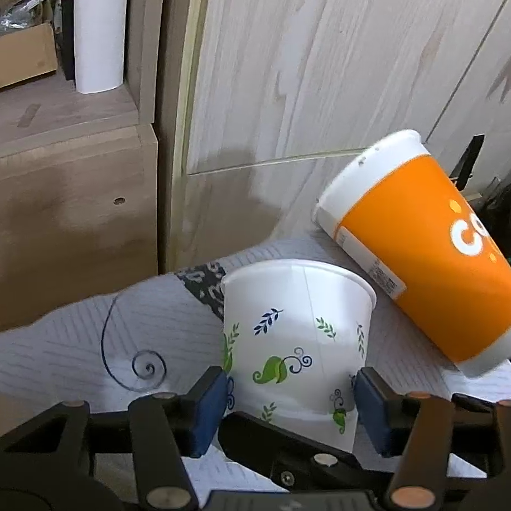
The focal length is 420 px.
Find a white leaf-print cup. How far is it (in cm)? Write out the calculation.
Position in the image: (297, 319)
Edges: (223, 339), (365, 361)
Apparent size = sqrt((365 - 223)^2 + (361 - 339)^2) = 144 px
Real size ≈ 5.6 cm
Depth = focal length * real size / apparent size = 420 * 5.6 / 144 = 16.3 cm
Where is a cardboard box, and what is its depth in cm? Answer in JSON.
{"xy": [14, 57], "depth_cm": 34.8}
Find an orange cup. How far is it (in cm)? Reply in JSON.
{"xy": [393, 208], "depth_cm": 20.6}
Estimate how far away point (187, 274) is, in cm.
22.3
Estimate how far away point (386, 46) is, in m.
0.39
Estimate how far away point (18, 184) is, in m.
0.36
